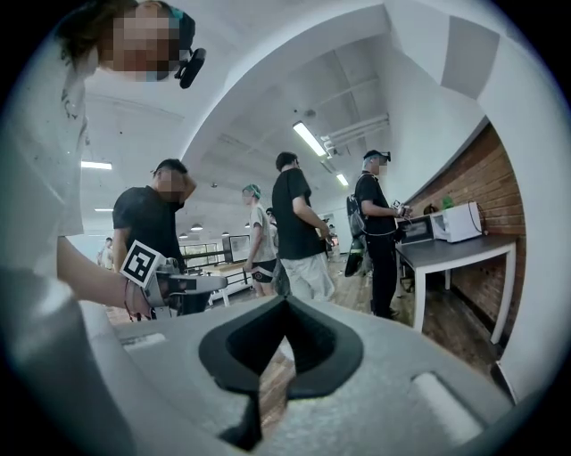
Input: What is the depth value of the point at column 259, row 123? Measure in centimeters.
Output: In this image, the depth of the point at column 259, row 123 is roughly 224.9 cm.
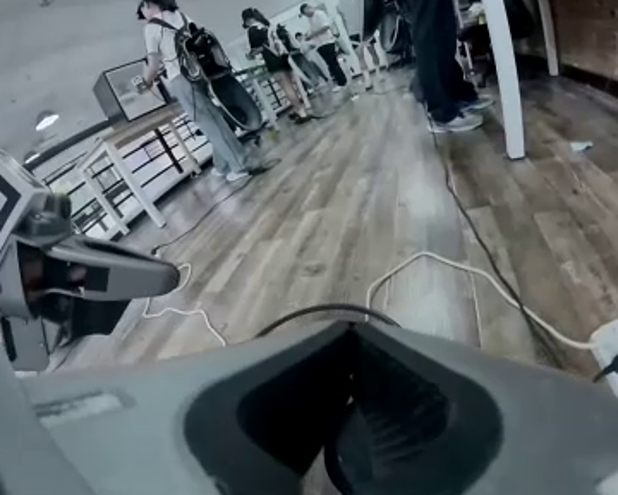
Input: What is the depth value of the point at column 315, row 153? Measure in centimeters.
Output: In this image, the depth of the point at column 315, row 153 is roughly 172.3 cm.
